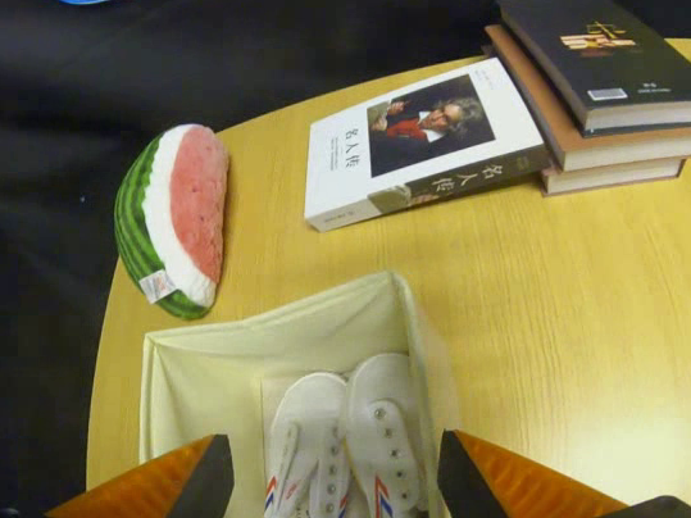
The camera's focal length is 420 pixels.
In this image, the depth of the open cream fabric storage box @ (185, 380) is roughly 12.1 inches.
The image puts the white-covered book @ (418, 142) at a depth of 16.8 inches.
In this image, the depth of point (264, 271) is roughly 19.7 inches.
